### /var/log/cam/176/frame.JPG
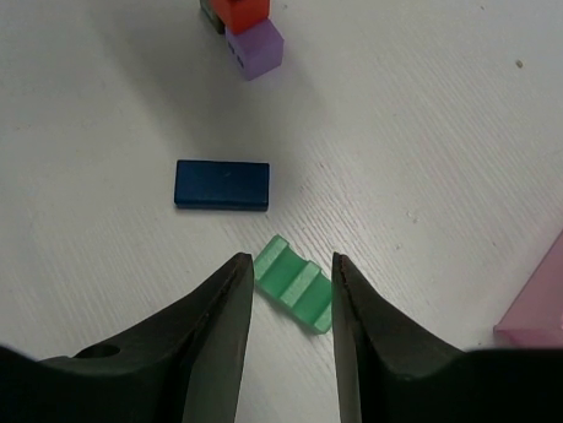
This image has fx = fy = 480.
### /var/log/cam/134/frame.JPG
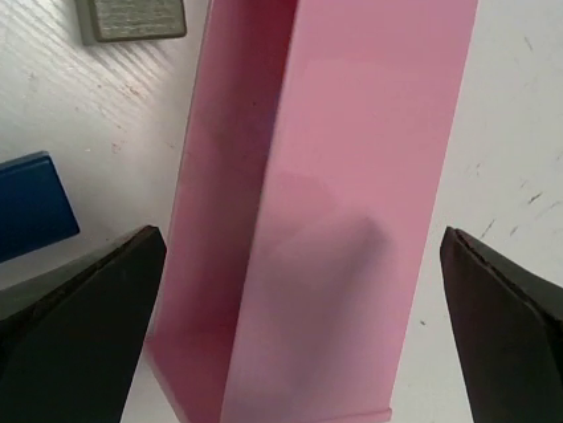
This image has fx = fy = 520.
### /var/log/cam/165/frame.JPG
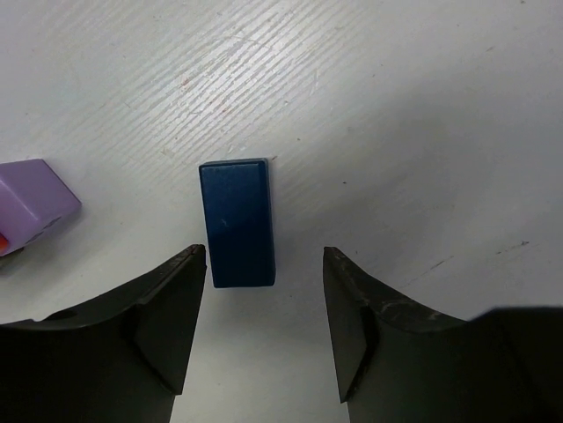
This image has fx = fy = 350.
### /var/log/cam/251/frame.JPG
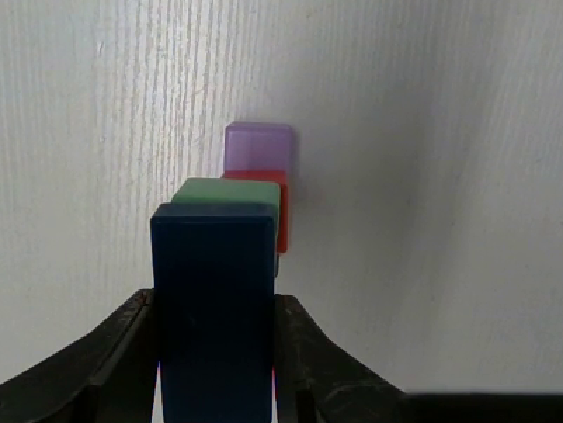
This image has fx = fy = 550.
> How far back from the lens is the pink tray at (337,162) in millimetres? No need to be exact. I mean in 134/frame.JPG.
~158 mm.
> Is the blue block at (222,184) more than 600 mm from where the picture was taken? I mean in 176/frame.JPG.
No.
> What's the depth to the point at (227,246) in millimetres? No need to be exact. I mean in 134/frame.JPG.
~227 mm.
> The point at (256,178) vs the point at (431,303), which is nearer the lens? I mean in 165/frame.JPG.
The point at (256,178).
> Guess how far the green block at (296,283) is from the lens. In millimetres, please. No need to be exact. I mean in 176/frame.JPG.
~284 mm.
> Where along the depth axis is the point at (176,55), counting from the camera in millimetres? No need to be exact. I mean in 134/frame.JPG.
~199 mm.
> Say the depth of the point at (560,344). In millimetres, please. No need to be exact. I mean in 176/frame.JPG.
~255 mm.
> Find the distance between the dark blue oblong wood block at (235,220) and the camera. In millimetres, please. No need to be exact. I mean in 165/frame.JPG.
~157 mm.
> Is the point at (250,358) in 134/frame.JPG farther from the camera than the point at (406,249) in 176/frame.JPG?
No.
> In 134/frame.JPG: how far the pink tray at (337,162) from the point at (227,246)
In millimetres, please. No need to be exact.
~85 mm.
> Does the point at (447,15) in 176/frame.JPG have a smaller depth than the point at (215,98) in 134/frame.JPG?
No.
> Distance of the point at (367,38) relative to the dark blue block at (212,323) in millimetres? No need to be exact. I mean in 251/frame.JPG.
~179 mm.
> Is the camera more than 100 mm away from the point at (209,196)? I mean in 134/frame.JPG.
Yes.
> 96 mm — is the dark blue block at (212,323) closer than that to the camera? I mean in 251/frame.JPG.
No.
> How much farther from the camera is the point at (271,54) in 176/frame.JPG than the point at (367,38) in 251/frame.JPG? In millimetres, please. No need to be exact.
61 mm.
